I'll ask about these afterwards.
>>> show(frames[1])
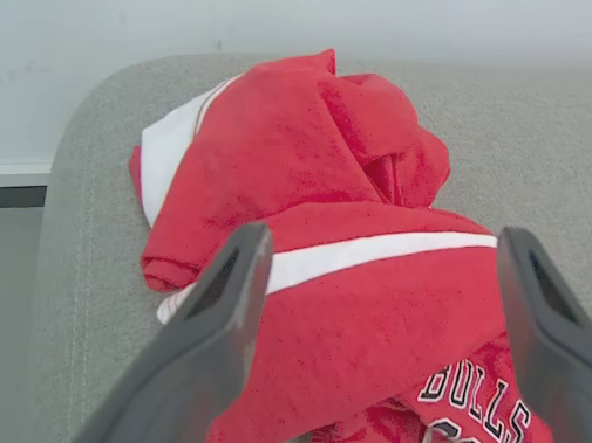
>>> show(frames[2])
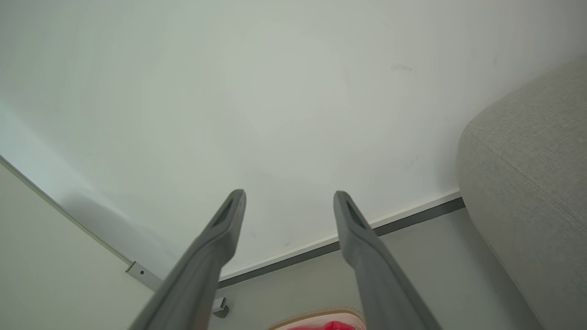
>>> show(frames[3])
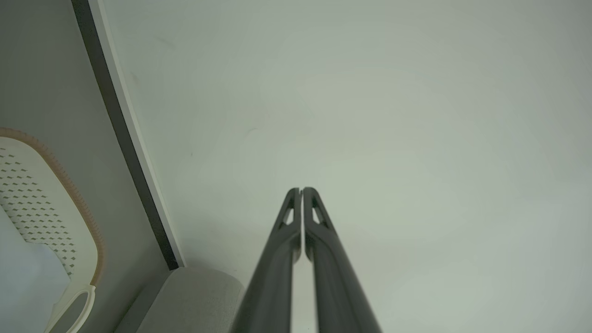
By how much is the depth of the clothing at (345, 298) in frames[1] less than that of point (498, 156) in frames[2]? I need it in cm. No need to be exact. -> 8 cm.
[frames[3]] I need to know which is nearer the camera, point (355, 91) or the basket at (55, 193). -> The basket at (55, 193).
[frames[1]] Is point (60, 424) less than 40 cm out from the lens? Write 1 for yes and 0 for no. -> 1
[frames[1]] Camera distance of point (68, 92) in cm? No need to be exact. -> Around 63 cm.
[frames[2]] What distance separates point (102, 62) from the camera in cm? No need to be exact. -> Around 54 cm.
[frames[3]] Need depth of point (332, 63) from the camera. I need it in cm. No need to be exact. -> Around 51 cm.
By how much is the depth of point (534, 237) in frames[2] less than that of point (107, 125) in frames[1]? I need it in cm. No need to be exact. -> 20 cm.
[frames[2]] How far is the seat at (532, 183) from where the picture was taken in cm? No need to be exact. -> Around 24 cm.
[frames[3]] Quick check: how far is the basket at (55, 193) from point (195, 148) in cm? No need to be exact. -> Around 32 cm.
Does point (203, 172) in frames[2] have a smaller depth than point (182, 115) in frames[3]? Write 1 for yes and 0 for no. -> 0
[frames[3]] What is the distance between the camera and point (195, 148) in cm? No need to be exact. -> Around 62 cm.
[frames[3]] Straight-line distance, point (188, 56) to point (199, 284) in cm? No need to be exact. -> Around 62 cm.
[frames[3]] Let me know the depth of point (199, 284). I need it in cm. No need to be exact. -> Around 66 cm.
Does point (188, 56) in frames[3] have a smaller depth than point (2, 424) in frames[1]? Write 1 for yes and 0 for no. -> 1
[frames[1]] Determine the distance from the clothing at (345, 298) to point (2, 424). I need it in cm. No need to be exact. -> Around 52 cm.
